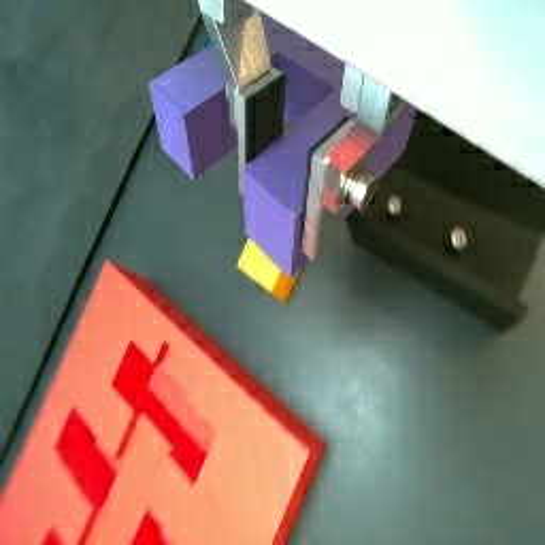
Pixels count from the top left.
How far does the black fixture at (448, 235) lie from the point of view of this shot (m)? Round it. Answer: The black fixture at (448, 235) sits about 0.25 m away.
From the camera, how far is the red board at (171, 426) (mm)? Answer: 294 mm.
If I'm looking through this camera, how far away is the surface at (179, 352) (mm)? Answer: Looks like 267 mm.
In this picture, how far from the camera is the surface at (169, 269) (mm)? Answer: Looks like 356 mm.
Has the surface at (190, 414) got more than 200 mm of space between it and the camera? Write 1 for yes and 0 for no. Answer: 1
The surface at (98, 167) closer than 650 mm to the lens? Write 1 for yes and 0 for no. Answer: 1
